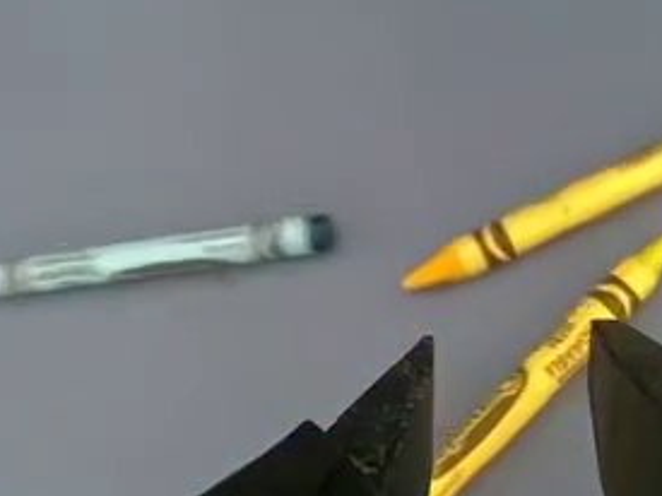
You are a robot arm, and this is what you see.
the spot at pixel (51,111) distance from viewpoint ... 212 mm
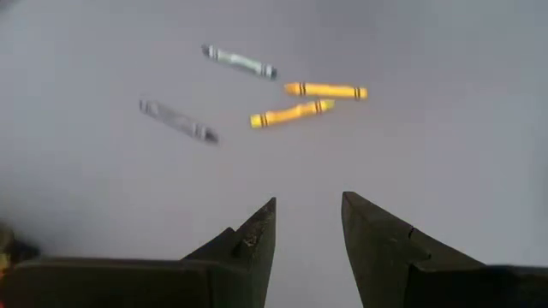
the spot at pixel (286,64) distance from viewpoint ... 323 mm
